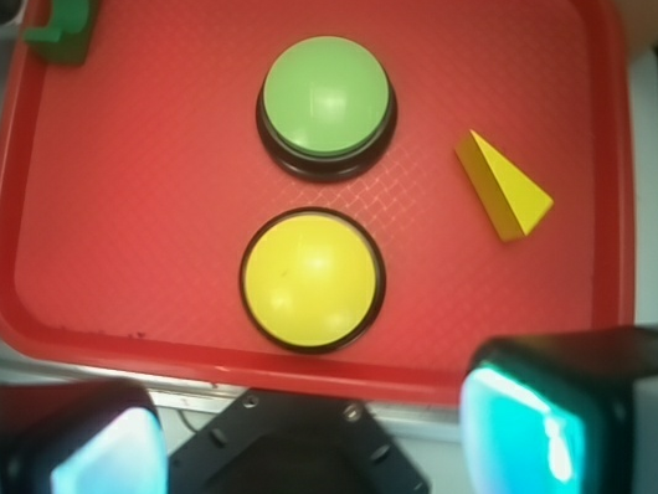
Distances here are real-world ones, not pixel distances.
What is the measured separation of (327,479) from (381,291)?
0.352ft

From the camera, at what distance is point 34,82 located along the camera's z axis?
27.9 centimetres

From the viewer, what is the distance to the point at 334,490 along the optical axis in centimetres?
19.1

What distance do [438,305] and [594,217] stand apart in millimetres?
121

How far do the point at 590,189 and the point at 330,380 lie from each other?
21.4 centimetres

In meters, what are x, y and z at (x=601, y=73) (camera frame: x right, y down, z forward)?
(0.189, -0.120, 0.275)

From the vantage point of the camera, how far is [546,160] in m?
0.276

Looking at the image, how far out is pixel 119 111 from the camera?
0.932 ft

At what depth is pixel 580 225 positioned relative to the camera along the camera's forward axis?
0.887 ft

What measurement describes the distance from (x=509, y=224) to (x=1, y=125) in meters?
0.348

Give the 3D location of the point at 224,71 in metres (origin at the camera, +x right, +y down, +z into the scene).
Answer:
(-0.074, -0.124, 0.286)

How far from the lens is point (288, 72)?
0.812 feet

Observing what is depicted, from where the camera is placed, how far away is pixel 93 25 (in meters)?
0.287

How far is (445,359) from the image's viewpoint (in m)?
0.262

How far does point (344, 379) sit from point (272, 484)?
0.252 ft

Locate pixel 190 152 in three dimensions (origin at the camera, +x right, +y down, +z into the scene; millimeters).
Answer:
(-95, -66, 280)

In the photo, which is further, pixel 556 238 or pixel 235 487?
pixel 556 238

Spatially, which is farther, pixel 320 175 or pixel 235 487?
pixel 320 175

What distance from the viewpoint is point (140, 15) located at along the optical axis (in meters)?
0.292

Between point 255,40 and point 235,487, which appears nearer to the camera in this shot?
point 235,487

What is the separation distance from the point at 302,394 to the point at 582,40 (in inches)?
12.33
